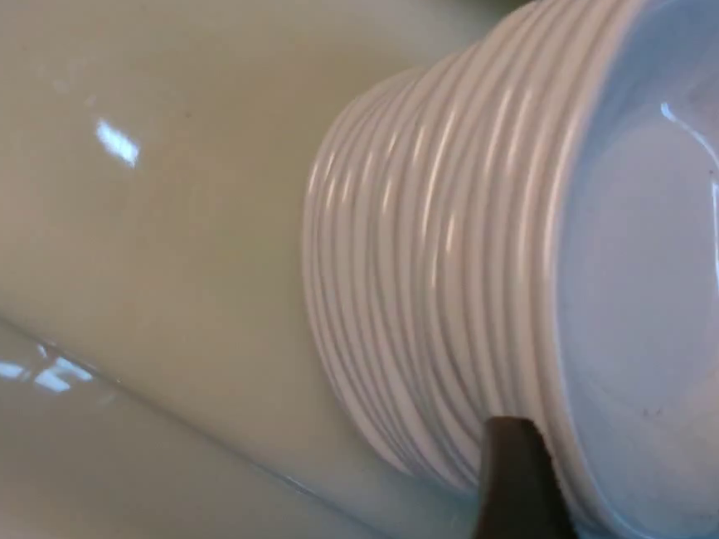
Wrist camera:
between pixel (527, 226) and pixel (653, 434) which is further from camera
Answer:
pixel (653, 434)
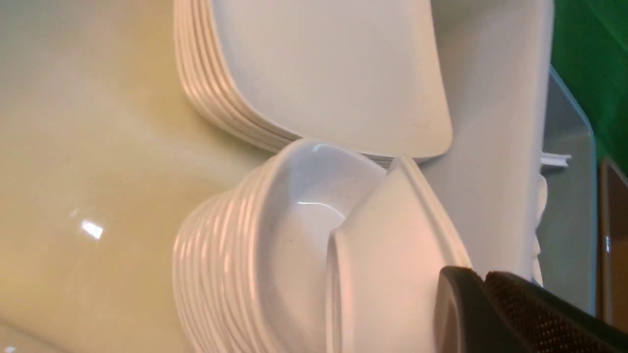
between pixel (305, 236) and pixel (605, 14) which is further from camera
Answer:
pixel (605, 14)
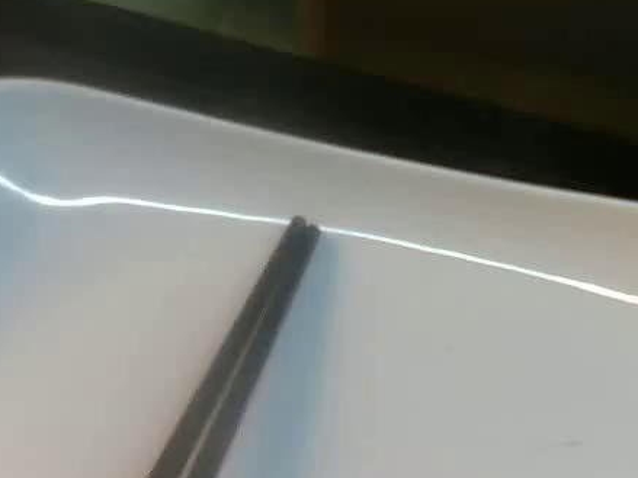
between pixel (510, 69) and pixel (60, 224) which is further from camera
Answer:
pixel (510, 69)
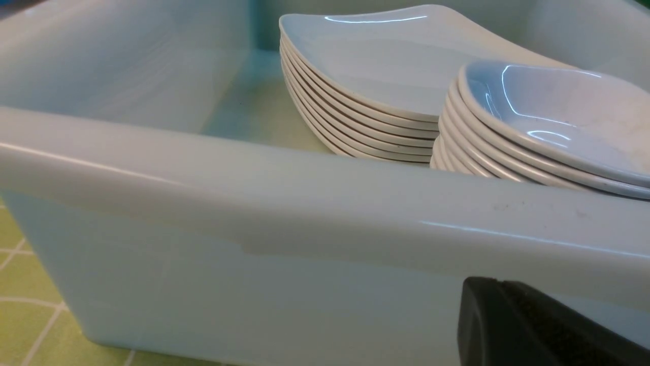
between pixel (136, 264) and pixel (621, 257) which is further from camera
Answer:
pixel (136, 264)
